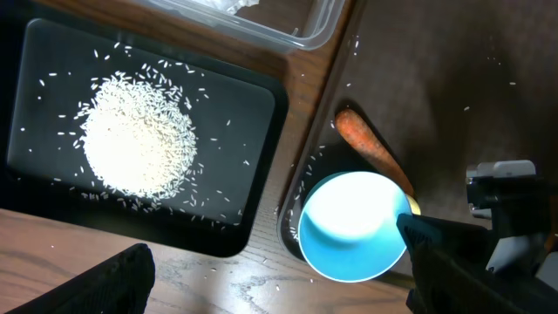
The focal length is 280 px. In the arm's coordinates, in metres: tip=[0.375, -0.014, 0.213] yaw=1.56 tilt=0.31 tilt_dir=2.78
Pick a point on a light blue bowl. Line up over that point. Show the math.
Light blue bowl: at (351, 243)
Going straight down, the gripper lands at: (258, 155)
Gap right in the image ≈ 0.106 m
Gap up in the image ≈ -0.101 m
Image right, in the arm's axes = (cos(yaw), sin(yaw)) = (cos(1.56), sin(1.56)) = (0.011, 1.000)
Image up, in the arm's axes = (-sin(yaw), cos(yaw)) = (-1.000, 0.011)
Move = gap right · image right + gap up · image up = 0.106 · (0.011, 1.000) + (-0.101) · (-1.000, 0.011) = (0.102, 0.105) m
Target = tip + move = (0.375, -0.014) + (0.102, 0.105) = (0.477, 0.091) m
Length of the move = √(0.102² + 0.105²) = 0.146 m
Lined up before moving (within 0.02 m)? 0.146 ≥ 0.02, so no
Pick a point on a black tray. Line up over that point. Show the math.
Black tray: at (247, 101)
Going straight down, the gripper lands at: (258, 155)
Gap right in the image ≈ -0.012 m
Gap up in the image ≈ 0.058 m
Image right, in the arm's axes = (cos(yaw), sin(yaw)) = (cos(1.56), sin(1.56)) = (0.011, 1.000)
Image up, in the arm's axes = (-sin(yaw), cos(yaw)) = (-1.000, 0.011)
Move = gap right · image right + gap up · image up = -0.012 · (0.011, 1.000) + 0.058 · (-1.000, 0.011) = (-0.058, -0.011) m
Target = tip + move = (0.375, -0.014) + (-0.058, -0.011) = (0.317, -0.025) m
Length of the move = √((-0.058)² + (-0.011)²) = 0.059 m
Lined up before moving (within 0.02 m)? 0.059 ≥ 0.02, so no
